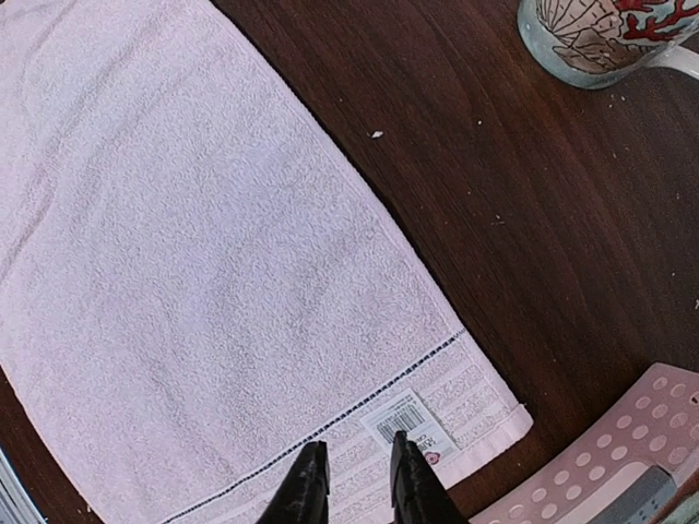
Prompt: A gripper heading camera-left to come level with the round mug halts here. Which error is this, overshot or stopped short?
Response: overshot

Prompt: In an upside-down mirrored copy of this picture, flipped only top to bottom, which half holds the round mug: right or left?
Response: right

